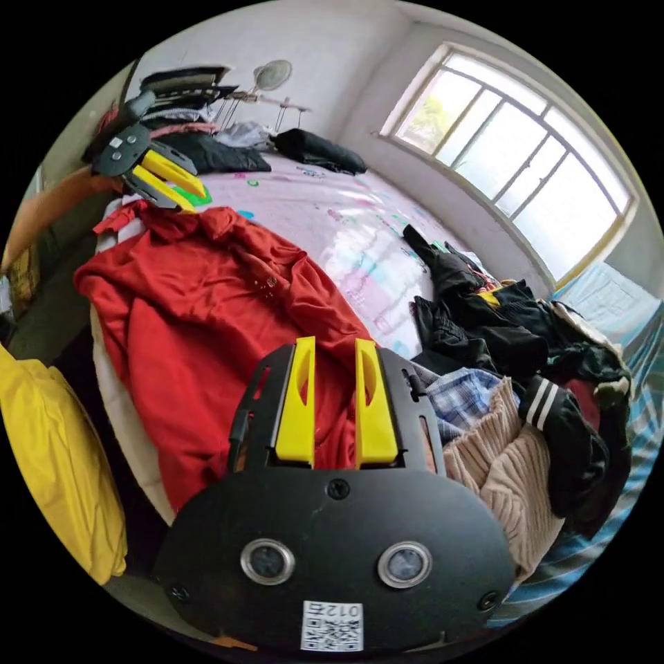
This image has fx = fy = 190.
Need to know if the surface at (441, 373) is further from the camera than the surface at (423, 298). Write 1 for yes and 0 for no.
0
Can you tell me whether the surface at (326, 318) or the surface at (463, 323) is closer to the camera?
the surface at (326, 318)
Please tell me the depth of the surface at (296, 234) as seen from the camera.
0.467 m
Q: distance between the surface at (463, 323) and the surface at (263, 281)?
0.587 m
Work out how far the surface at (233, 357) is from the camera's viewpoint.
0.245 m
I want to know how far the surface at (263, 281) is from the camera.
0.324 m
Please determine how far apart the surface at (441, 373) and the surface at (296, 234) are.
0.482 m
